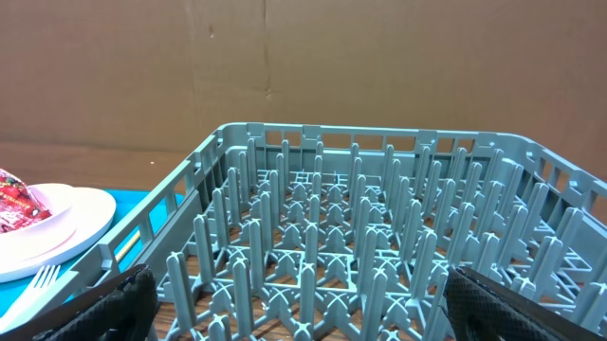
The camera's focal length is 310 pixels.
If a curtain were drawn across the photo starting from the left edge, would the red wrapper located at (24, 211) be hidden before the centre is?
yes
If only the gripper can be moved, which way, right or left, should it go in the camera image to line up with the red wrapper located at (24, 211)?
left
